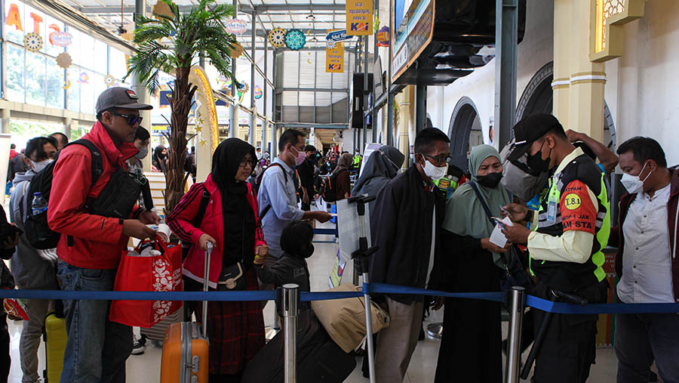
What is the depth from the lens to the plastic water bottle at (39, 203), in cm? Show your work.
Edges: (38, 191), (38, 214)
Actual size across the line of sight: about 11.0 cm
Size in the image = 214 - 191 = 23 px
Focal length: about 480 px
Distance = focal length * actual size / size in the image = 480 * 11.0 / 23 = 229.6 cm
